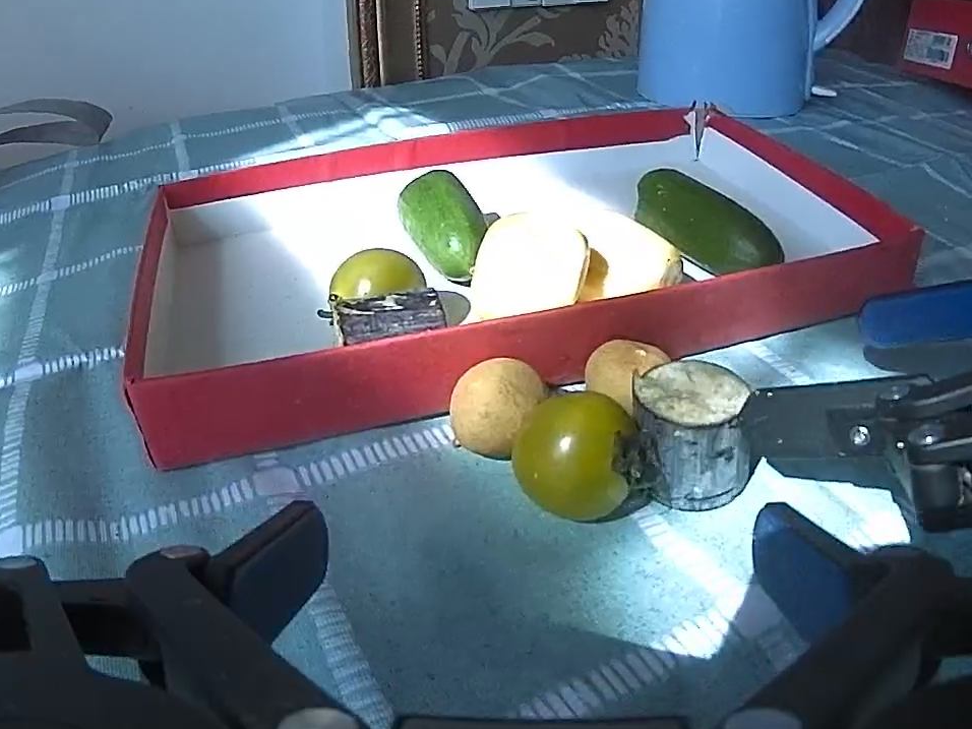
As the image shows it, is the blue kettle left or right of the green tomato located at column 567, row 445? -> Right
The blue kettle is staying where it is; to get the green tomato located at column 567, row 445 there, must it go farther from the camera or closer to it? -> Farther
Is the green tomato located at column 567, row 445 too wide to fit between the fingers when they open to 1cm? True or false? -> True
